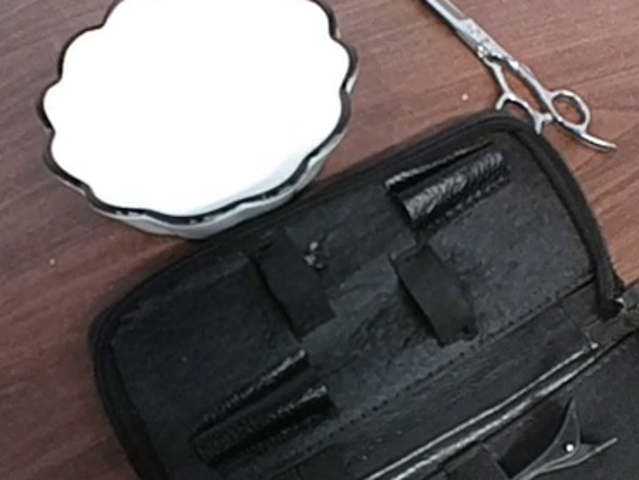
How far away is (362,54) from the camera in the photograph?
0.304 m

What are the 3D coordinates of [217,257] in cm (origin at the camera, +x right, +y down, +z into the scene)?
(-4.1, 0.7, 23.0)

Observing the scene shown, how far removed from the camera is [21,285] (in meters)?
0.252

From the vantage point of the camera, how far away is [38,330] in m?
0.243

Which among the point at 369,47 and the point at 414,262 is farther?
the point at 369,47

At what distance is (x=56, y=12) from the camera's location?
328 mm

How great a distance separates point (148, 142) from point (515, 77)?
7.62 inches

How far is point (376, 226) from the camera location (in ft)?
0.790

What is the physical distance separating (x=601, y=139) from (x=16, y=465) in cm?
32.7

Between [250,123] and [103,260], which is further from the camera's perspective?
[103,260]

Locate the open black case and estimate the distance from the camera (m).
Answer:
(324, 314), 0.229 m

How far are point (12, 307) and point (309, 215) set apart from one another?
0.146m

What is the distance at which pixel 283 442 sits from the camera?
21.4 cm

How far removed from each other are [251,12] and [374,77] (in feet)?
0.241

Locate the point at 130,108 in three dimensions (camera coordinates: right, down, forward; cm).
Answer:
(-8.1, -5.8, 24.0)

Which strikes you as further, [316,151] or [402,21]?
[402,21]

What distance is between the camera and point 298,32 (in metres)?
0.253

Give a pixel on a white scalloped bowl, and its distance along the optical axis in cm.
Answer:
(198, 97), 24.1 cm

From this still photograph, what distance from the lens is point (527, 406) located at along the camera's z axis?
0.216 meters
